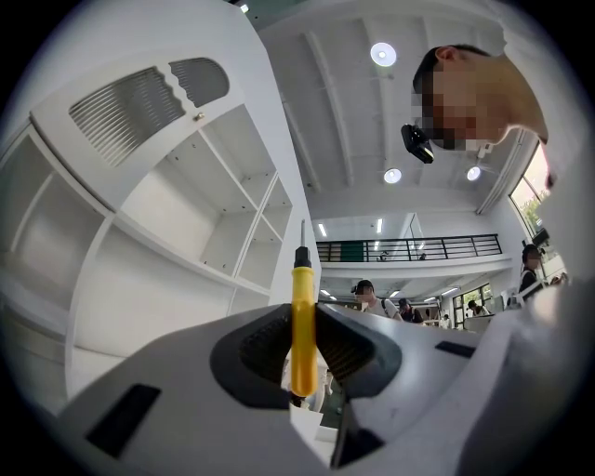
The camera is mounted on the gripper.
farther item, the spot at (322, 215) vs the spot at (352, 274): the spot at (322, 215)
the spot at (202, 134) distance to camera: 1.0 feet
the spot at (273, 222) range from camera: 3.1 feet
estimated depth of the spot at (348, 211): 17.1 feet
